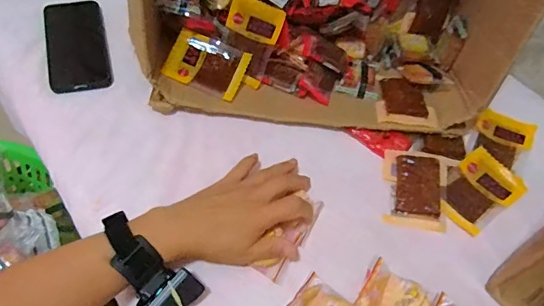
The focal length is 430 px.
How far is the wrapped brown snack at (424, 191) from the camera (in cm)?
47.9
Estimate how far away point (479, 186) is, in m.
0.475
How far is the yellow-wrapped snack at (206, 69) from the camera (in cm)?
53.2
